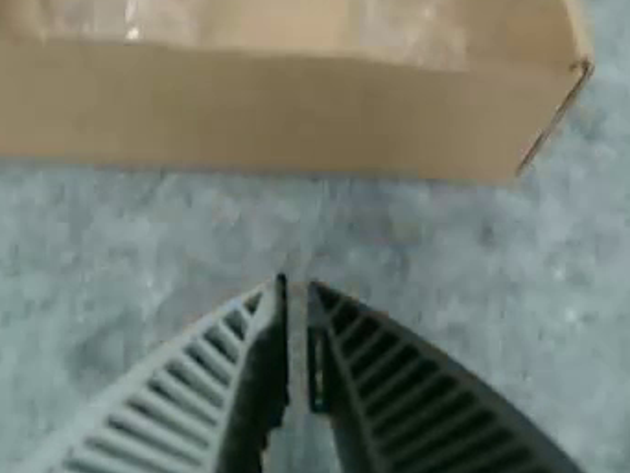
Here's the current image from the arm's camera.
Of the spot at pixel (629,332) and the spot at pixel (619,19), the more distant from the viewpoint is the spot at pixel (619,19).
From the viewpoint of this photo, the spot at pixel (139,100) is 0.184 metres away.
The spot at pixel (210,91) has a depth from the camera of 0.182 metres.
